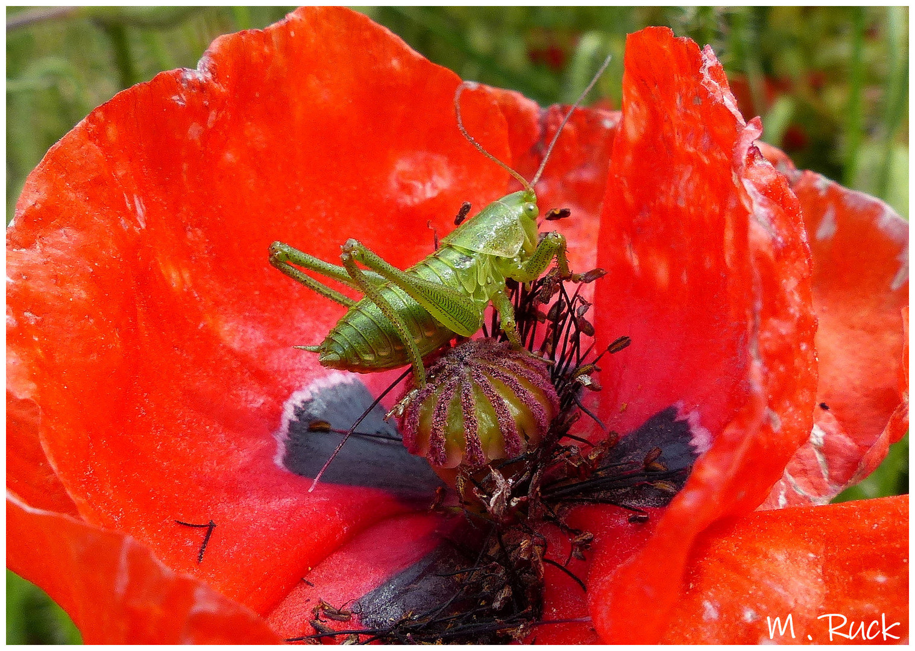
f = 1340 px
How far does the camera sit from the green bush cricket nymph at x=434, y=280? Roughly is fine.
The camera is 11 centimetres from the green bush cricket nymph at x=434, y=280.
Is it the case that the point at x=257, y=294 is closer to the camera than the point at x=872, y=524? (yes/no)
No.
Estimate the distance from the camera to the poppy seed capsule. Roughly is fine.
Roughly 10 centimetres from the viewpoint.
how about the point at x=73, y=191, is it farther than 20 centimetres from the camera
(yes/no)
No.
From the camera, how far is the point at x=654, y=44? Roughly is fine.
Approximately 10 centimetres.
